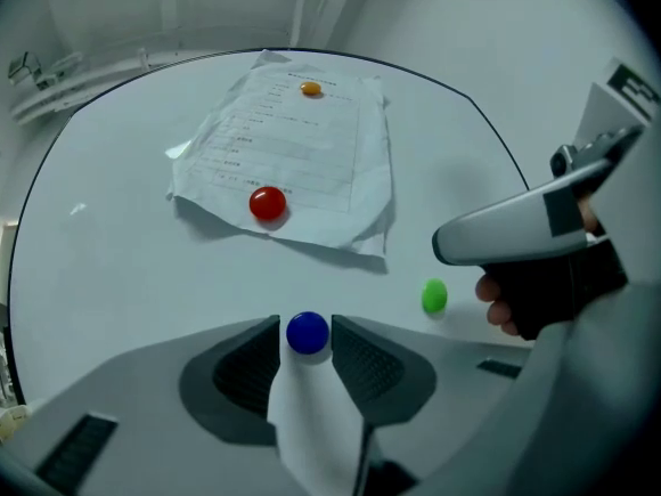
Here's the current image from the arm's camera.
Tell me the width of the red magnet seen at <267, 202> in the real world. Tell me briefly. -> The red magnet seen at <267, 202>: about 2.8 centimeters.
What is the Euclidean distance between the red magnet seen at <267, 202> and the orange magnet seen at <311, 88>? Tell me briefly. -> Estimated: 18.6 centimeters.
